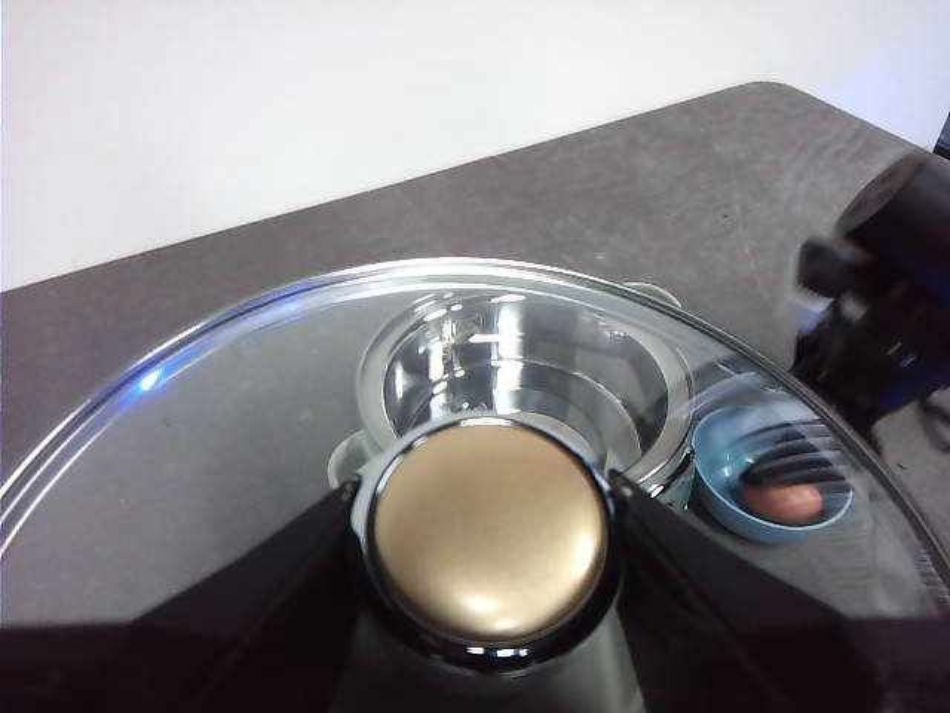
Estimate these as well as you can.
> If this shot were printed on clear film and looked at from the front, would the egg at column 785, row 501 appear on the left or right of the round gold-looking knob?
right
> Would a robot be mistaken if it reported that the round gold-looking knob appears left of the egg at column 785, row 501 in the camera image?
no
> If the egg at column 785, row 501 were perfectly sharp in this shot, would any blur on the round gold-looking knob come from it being in front of the focus or behind the focus?
in front of the focus
